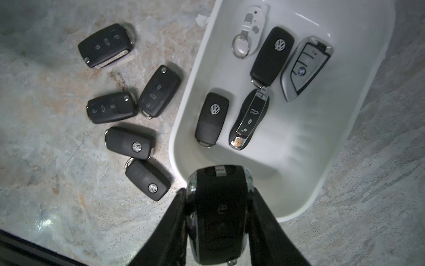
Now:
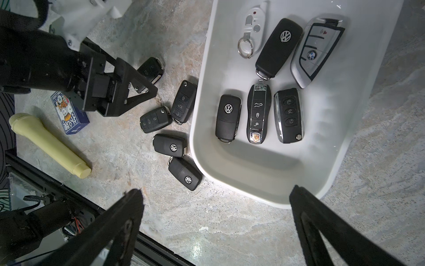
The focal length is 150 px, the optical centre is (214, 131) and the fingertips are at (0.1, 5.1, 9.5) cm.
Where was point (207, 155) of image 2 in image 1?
[185, 160]
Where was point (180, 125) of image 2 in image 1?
[149, 119]
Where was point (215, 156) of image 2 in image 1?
[193, 161]
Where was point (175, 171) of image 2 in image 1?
[136, 176]
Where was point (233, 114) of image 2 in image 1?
[219, 116]
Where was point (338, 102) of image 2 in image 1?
[319, 120]
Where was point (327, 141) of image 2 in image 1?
[307, 155]
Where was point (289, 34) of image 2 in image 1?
[283, 44]
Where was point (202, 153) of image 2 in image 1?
[181, 158]
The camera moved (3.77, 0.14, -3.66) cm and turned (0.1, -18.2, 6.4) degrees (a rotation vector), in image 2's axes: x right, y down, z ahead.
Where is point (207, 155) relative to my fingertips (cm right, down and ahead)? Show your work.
Same point in image 1: (185, 160)
Lens distortion: small
Corrected for the turn = (185, 160) rotated by (-0.1, 18.2, -6.4) degrees = (236, 160)
Disparity in x = 236 − 207 = 29 px
Pixels from centre = 236 − 214 = 22 px
Depth = (focal length × move right − pixels from centre × move ahead) / disparity = (150 × 3.77 − 22 × (-3.66)) / 29 = (565.5 − (-80.52)) / 29 = 646.02 / 29 = 22.3 cm
Right of the camera ≈ -1.0 cm
Down from the camera ≈ 3.2 cm
From the fingertips = (right, down, depth) − fingertips = (-1.0, 3.2, 22.3) − (0.1, 5.1, 9.5) = (-1.1, -1.9, 12.8) cm
Would the fingertips close on that exact spot? no
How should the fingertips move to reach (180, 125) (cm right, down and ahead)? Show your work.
Same point in image 1: (149, 119)
Lens distortion: small
Corrected for the turn = (149, 119) rotated by (-0.1, 18.2, -6.4) degrees = (199, 124)
Disparity in x = 199 − 180 = 19 px
Pixels from centre = 199 − 214 = -15 px
Depth = (focal length × move right − pixels from centre × move ahead) / disparity = (150 × 3.77 − (-15) × (-3.66)) / 19 = (565.5 − 54.9) / 19 = 510.6 / 19 = 26.9 cm
Right of the camera = (x − centre x) × depth / focal length = (180 − 214) × 26.9 / 150 = -6.1 cm
Down from the camera = (y − centre y) × depth / focal length = (125 − 131) × 26.9 / 150 = -1.1 cm
From the fingertips = (right, down, depth) − fingertips = (-6.1, -1.1, 26.9) − (0.1, 5.1, 9.5) = (-6.2, -6.2, 17.4) cm
Would the fingertips close on that exact spot? no
